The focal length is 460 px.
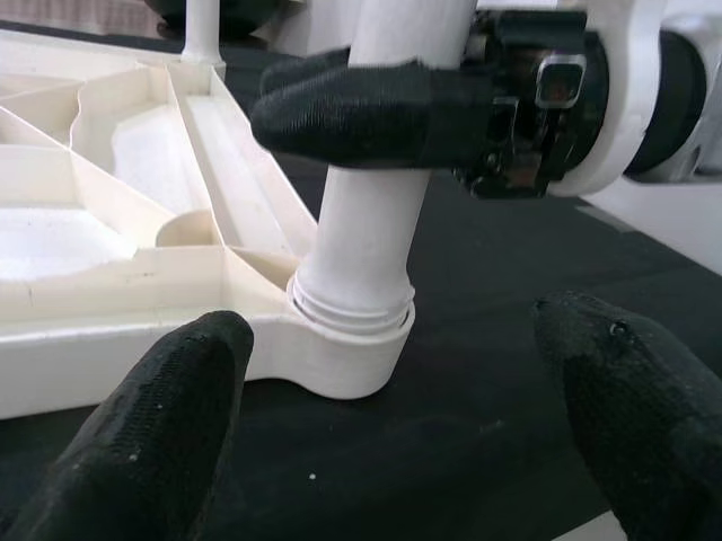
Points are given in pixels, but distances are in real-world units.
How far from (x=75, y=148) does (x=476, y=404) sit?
23.2cm

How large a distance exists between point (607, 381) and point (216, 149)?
0.995 feet

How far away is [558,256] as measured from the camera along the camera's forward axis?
1.191ft

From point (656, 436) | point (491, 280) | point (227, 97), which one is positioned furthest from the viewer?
point (227, 97)

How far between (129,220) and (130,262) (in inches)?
2.45

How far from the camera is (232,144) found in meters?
0.333

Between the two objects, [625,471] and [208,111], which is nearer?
[625,471]

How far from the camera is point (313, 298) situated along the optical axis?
164 mm

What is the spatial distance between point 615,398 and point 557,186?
0.272 ft

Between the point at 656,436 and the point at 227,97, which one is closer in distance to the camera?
the point at 656,436

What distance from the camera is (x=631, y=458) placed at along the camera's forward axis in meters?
0.069

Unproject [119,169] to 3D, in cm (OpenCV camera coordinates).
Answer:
(-14.4, -6.0, 27.4)

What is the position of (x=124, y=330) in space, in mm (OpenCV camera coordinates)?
(-71, 18, 139)

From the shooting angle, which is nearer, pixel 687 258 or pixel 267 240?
pixel 267 240

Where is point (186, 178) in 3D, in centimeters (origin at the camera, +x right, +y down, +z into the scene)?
(-10.4, -5.5, 27.3)

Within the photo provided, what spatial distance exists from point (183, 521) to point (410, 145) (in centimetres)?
9.0

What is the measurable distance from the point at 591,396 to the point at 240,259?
126 mm

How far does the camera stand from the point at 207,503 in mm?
72

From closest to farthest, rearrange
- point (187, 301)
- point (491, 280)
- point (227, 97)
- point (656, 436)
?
point (656, 436), point (187, 301), point (491, 280), point (227, 97)

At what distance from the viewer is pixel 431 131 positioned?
11.3 centimetres

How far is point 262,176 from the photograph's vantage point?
28.1 cm

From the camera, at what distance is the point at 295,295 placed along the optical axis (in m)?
0.168

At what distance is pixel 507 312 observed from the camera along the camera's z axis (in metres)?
0.269
